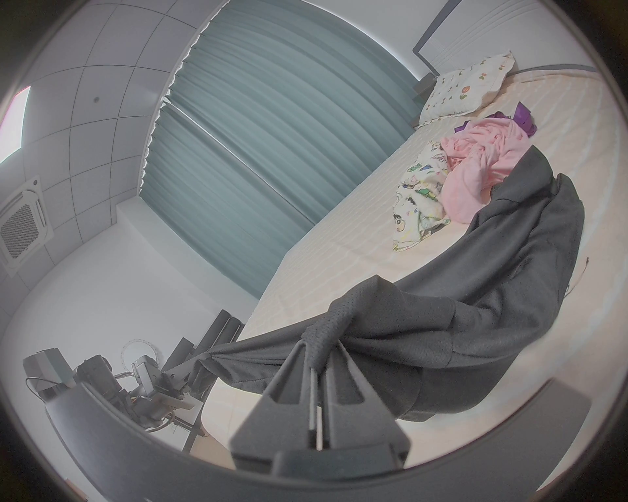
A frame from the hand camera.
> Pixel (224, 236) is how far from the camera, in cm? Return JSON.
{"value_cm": 211}
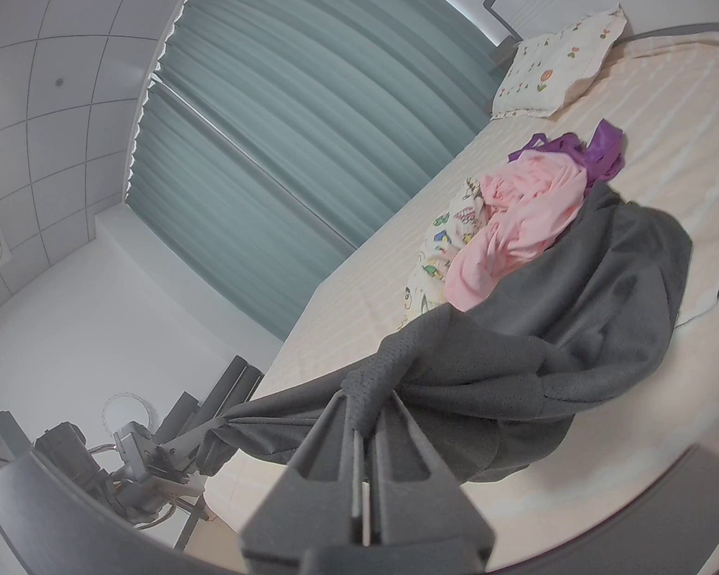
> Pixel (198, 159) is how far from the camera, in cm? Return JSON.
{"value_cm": 166}
